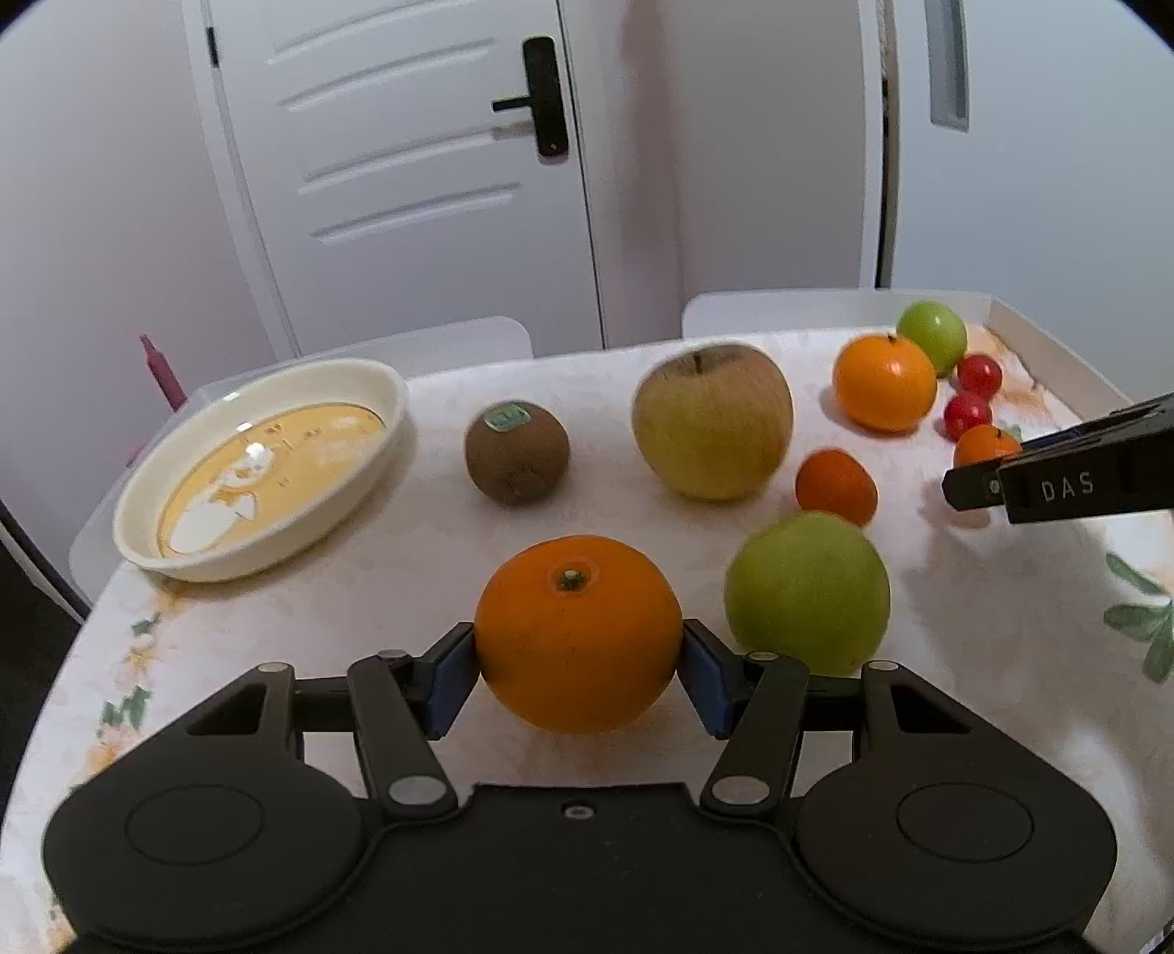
Question: Would pushing the large orange near x=577, y=624 away from the green apple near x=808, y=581 send it rightward in this image?
Answer: no

Question: A bar sliding in from the right side of the image would reach which one last, the green apple or the large orange near x=577, y=624?
Answer: the large orange

